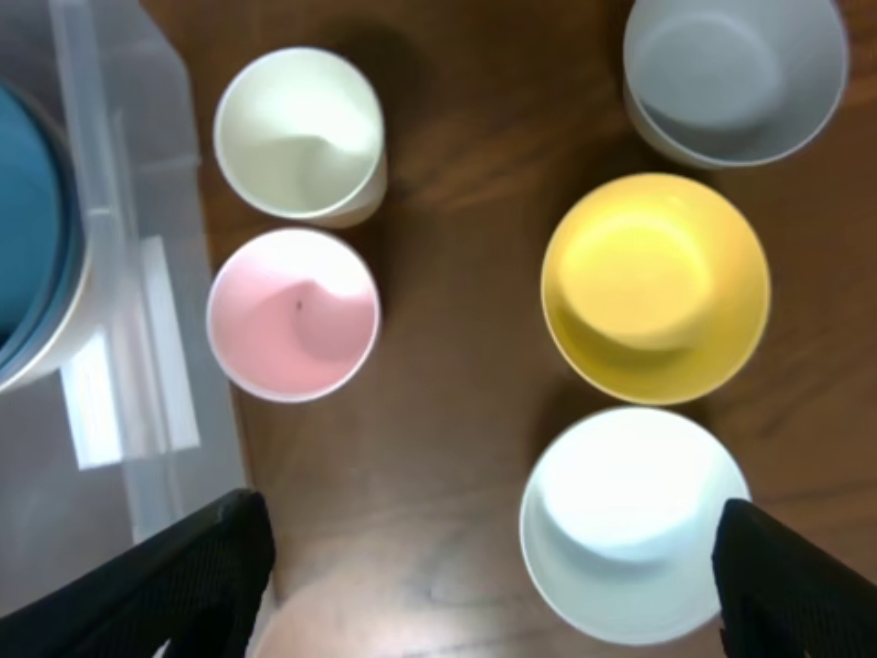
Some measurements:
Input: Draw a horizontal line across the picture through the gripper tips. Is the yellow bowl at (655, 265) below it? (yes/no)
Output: No.
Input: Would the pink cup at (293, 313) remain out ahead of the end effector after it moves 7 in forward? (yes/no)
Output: Yes
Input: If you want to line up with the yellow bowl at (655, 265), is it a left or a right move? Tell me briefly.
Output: My answer: right.
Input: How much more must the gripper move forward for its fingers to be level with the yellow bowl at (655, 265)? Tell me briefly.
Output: Around 10 in forward.
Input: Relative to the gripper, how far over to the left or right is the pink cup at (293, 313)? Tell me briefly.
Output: Probably 4 in to the left.
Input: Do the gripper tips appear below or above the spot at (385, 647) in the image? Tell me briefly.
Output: In the image, the gripper tips are above the spot at (385, 647).
